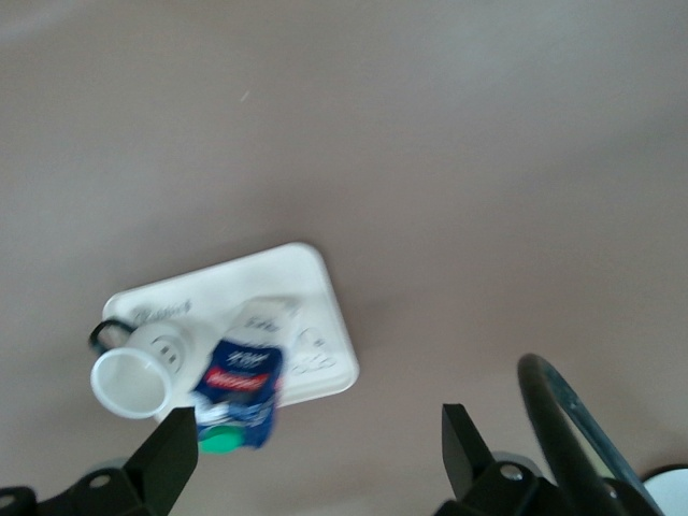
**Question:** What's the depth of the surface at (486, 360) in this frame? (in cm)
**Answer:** About 56.3 centimeters from the camera.

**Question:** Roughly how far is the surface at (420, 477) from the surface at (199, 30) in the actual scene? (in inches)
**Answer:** Looks like 26.4 inches.

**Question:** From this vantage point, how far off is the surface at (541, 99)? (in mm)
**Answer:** Maybe 456 millimeters.

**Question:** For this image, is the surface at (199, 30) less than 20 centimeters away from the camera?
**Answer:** nope

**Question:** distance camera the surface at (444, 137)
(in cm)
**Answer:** Roughly 47.4 centimeters from the viewpoint.

